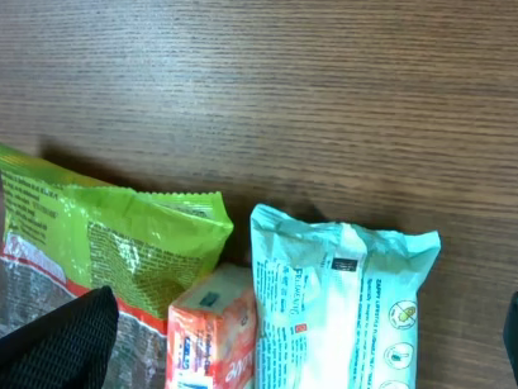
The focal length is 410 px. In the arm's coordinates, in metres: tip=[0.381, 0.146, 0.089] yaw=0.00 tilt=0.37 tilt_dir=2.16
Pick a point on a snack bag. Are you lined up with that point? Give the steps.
Snack bag: at (210, 314)
Going straight down, the gripper lands at: (350, 221)
Offset right in the picture ≈ -0.051 m
Offset up in the picture ≈ -0.034 m
Picture right, in the arm's axes = (cos(yaw), sin(yaw)) = (cos(0.00), sin(0.00)) = (1.000, 0.000)
Picture up, in the arm's axes = (-sin(yaw), cos(yaw)) = (0.000, 1.000)
Move = offset right · picture right + offset up · picture up = -0.051 · (1.000, 0.000) + (-0.034) · (0.000, 1.000) = (-0.051, -0.034) m
Goal = tip + move = (0.381, 0.146) + (-0.051, -0.034) = (0.330, 0.112) m
Distance to move = √((-0.051)² + (-0.034)²) = 0.061 m
Lined up (within 0.02 m)? 0.061 ≥ 0.02, so no
